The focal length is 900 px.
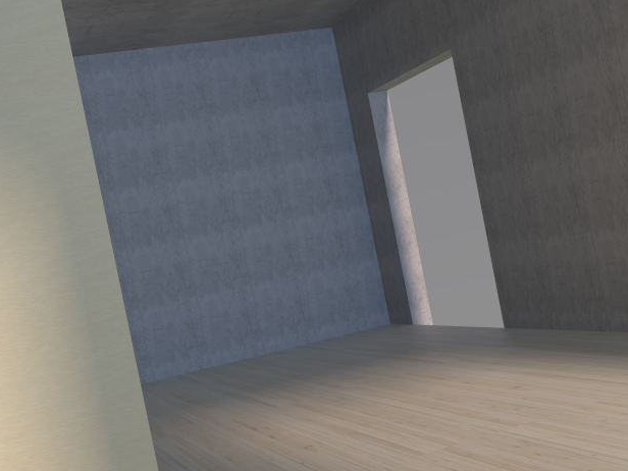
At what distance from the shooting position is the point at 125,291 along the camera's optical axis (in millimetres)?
7492

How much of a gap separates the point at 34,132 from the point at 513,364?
349 cm

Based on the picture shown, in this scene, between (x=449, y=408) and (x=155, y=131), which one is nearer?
(x=449, y=408)

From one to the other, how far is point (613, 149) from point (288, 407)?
2365 mm

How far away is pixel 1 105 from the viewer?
7.24 ft

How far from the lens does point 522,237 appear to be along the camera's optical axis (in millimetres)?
6184

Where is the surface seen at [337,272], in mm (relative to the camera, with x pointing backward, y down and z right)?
(-8193, 339, 216)

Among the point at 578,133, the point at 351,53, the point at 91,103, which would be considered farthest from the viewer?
the point at 351,53

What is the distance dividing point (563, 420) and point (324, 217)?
4.75 meters

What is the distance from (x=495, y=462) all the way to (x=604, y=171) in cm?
264

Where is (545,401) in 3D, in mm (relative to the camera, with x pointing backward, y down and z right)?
(-4004, 736, 1029)

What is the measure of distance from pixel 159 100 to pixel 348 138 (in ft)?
5.76

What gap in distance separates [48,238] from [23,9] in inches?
22.3

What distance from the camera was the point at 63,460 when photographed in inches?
86.4

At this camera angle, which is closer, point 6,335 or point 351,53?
point 6,335

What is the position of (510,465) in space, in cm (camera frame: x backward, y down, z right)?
(-313, 80, 68)

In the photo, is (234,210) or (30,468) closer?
(30,468)

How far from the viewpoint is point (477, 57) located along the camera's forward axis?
20.7 ft

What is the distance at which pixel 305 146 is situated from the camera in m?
8.17

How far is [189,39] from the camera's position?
7699 mm

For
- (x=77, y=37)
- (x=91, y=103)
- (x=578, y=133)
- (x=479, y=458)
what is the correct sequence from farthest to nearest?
(x=91, y=103)
(x=77, y=37)
(x=578, y=133)
(x=479, y=458)

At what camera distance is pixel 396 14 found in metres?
7.24

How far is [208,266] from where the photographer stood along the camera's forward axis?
7.76 metres
